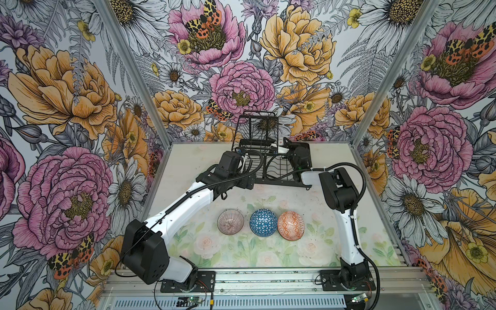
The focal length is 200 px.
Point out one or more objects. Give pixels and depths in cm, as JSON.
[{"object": "blue patterned bowl", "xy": [263, 222], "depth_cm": 87.4}, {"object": "orange red patterned bowl", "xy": [290, 226], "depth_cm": 86.5}, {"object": "pink patterned bowl", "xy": [230, 221], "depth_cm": 89.6}]
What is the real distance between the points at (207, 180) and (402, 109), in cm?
91.4
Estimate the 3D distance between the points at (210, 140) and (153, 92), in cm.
41.9
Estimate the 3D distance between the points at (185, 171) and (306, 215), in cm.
68.5
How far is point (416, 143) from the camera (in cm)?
81.3
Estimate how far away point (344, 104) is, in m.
1.07
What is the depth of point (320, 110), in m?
1.10
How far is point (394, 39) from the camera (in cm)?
83.6
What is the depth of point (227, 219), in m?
0.89
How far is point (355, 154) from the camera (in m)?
1.24
